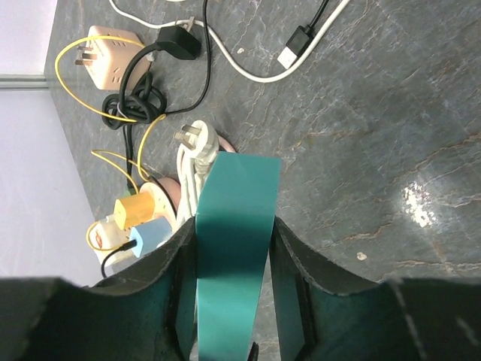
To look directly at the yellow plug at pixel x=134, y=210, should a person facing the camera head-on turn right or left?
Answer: right
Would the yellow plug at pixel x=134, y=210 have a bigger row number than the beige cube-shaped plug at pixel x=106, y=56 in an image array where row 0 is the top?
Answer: yes
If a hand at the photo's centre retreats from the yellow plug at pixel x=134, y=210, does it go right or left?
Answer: right
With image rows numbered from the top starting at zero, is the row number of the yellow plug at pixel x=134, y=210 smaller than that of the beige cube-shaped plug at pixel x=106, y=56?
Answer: no
